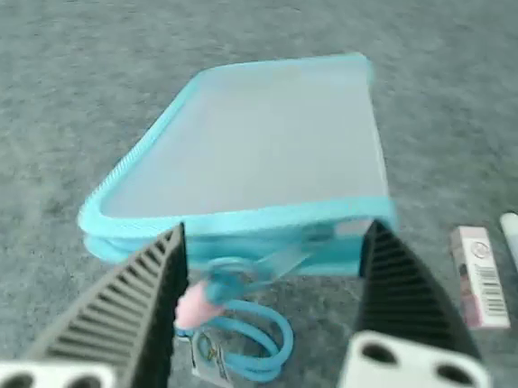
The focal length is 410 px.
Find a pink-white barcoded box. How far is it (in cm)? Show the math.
Pixel: (478, 275)
Endpoints: (470, 226), (488, 329)
Apparent span = √((488 - 470)² + (329 - 226)²) = 105 px
Actual span ≈ 5.7 cm
Distance = focal length · actual span / apparent span = 410 · 5.7 / 105 = 22.3 cm
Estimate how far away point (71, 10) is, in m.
0.332
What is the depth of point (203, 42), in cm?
31.1
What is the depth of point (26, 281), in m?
0.240
